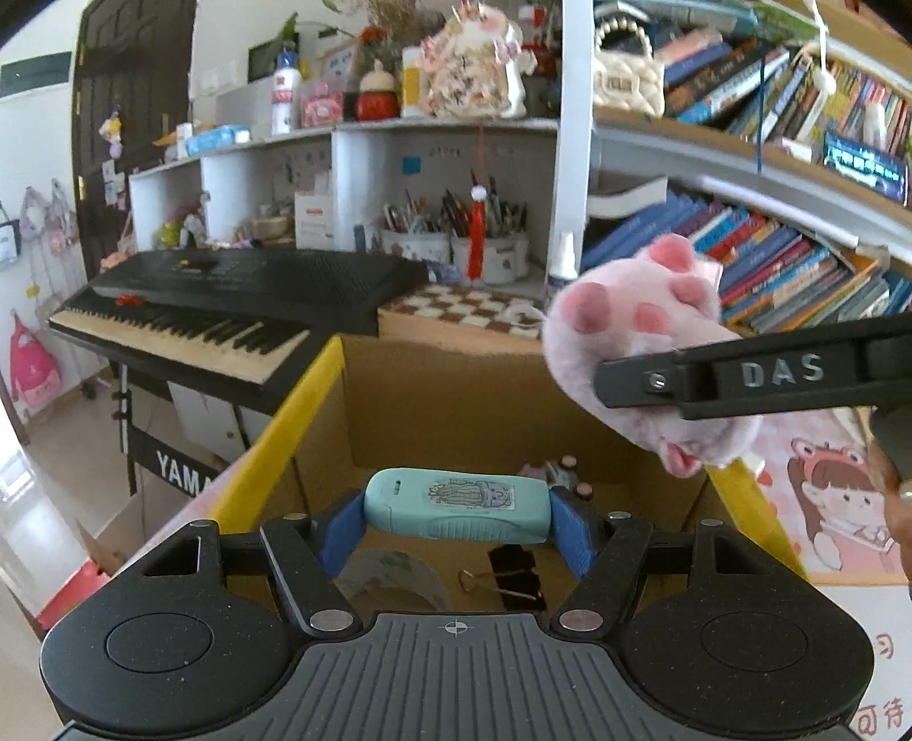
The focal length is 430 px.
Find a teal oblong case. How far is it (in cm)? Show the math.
Position in the image: (456, 505)
Opposite edges: (363, 499), (551, 513)
Span in the image = √((551 − 363)² + (513 − 499)²) = 189 px
Actual span ≈ 5.9 cm
Distance = focal length × actual span ÷ span in the image = 430 × 5.9 ÷ 189 = 13.4 cm
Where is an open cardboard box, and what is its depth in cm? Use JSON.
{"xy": [456, 399], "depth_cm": 29.0}
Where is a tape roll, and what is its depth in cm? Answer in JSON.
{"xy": [393, 576], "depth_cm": 22.7}
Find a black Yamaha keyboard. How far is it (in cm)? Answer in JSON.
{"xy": [227, 308], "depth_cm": 57.8}
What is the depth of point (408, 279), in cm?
61.8
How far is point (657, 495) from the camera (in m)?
0.26
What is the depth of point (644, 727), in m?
0.04
